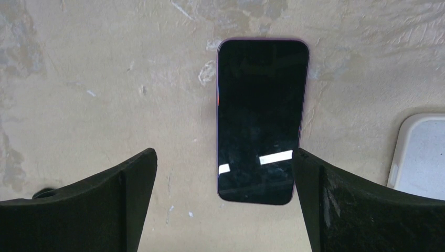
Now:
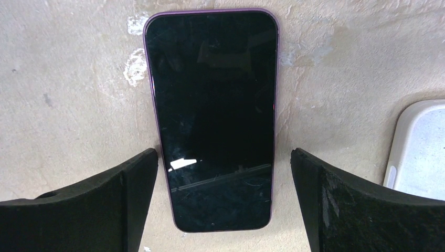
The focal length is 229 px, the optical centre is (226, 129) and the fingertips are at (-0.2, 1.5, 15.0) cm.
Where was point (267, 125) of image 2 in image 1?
[296, 121]
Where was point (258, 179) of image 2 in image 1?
[285, 163]
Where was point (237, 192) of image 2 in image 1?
[268, 172]
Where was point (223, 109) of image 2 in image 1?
[265, 106]
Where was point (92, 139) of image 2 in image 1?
[168, 121]
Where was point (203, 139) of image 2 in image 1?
[247, 127]
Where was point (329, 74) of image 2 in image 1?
[346, 87]
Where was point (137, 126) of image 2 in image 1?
[200, 114]
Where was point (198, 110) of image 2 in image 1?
[247, 105]
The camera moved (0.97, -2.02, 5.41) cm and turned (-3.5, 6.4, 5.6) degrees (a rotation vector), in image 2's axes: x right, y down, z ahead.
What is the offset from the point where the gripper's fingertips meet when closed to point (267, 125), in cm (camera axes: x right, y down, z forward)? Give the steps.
Same point in image 1: (296, 121)
Lens distortion: small
With the camera's turn undone = (296, 121) rotated by (3.5, -6.4, -5.6) degrees = (267, 102)
Disparity in y = 102 - 125 = -23 px
Pixels from centre = 102 - 129 = -27 px
Depth = (focal length * move down - pixels from centre * move ahead) / disparity = (229 * (-2.02) - (-27) * 5.41) / (-23) = (-462.58 - (-146.07)) / (-23) = -316.51 / (-23) = 13.8 cm
Right of the camera = (x - centre x) * depth / focal length = (267 - 226) * 13.8 / 229 = 2.5 cm
Down from the camera = (y - centre y) * depth / focal length = (125 - 129) * 13.8 / 229 = -0.2 cm
Offset = (right, down, depth) - fingertips = (2.5, -0.2, 13.8) - (-0.2, 1.5, 15.0) = (2.7, -1.7, -1.2) cm
Between the fingers? no
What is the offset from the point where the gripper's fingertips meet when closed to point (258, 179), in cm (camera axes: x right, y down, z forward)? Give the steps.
Same point in image 1: (285, 163)
Lens distortion: small
With the camera's turn undone = (285, 163) rotated by (3.5, -6.4, -5.6) degrees = (260, 144)
Disparity in y = 144 - 179 = -35 px
Pixels from centre = 144 - 129 = 15 px
Depth = (focal length * move down - pixels from centre * move ahead) / disparity = (229 * (-2.02) - 15 * 5.41) / (-35) = (-462.58 - 81.15) / (-35) = -543.73 / (-35) = 15.5 cm
Right of the camera = (x - centre x) * depth / focal length = (258 - 226) * 15.5 / 229 = 2.2 cm
Down from the camera = (y - centre y) * depth / focal length = (179 - 129) * 15.5 / 229 = 3.4 cm
Offset = (right, down, depth) - fingertips = (2.2, 3.4, 15.5) - (-0.2, 1.5, 15.0) = (2.4, 1.9, 0.5) cm
Between the fingers? maybe
